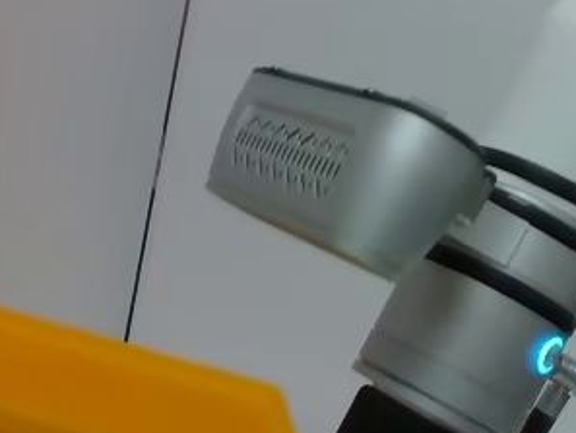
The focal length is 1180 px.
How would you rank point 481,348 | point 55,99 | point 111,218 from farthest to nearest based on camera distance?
point 111,218
point 55,99
point 481,348

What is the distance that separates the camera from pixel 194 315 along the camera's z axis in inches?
36.16

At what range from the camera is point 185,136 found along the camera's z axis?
91.6 centimetres

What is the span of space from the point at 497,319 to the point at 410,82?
1.732 feet

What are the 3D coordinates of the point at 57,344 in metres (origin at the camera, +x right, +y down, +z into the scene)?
(-0.114, 0.063, 0.584)

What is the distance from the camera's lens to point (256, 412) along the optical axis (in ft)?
1.794

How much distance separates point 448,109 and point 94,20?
0.261 metres

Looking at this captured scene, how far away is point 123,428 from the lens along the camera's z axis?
57.2 cm

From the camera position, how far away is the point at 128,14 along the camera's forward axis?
828mm

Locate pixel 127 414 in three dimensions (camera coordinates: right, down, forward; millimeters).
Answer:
(-78, 96, 571)

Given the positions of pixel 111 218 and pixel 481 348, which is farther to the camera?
pixel 111 218

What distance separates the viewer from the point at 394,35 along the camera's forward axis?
87.0 cm

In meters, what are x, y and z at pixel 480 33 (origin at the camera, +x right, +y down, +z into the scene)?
(0.138, -0.131, 0.853)

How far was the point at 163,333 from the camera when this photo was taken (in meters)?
0.926

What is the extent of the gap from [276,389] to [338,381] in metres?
0.342

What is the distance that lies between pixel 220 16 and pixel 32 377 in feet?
1.314

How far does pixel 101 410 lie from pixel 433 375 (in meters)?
0.260

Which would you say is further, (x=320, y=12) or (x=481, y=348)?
(x=320, y=12)

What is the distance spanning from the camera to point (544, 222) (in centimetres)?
36.1

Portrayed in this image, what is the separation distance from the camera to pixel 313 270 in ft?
2.925

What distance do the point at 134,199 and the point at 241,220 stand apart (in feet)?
0.270

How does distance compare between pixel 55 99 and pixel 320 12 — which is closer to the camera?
pixel 55 99

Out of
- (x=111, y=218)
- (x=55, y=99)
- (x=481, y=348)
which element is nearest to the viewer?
(x=481, y=348)
